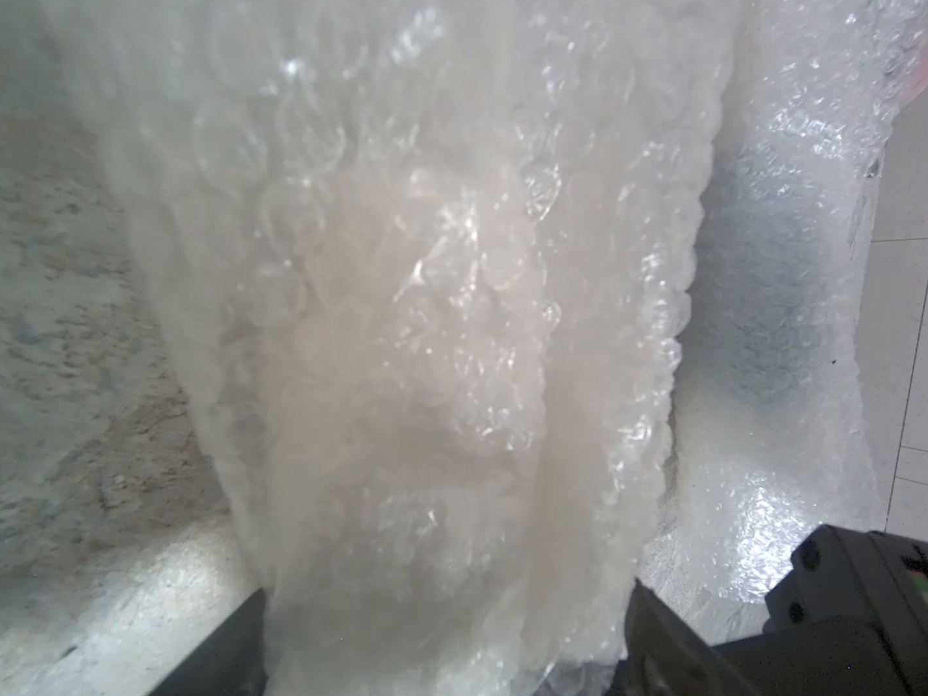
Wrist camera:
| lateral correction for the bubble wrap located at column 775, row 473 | right |
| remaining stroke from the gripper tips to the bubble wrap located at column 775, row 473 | 11 centimeters |
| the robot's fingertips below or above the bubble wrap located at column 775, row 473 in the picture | below |
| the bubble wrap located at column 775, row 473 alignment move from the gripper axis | 16 centimeters right, 7 centimeters down |
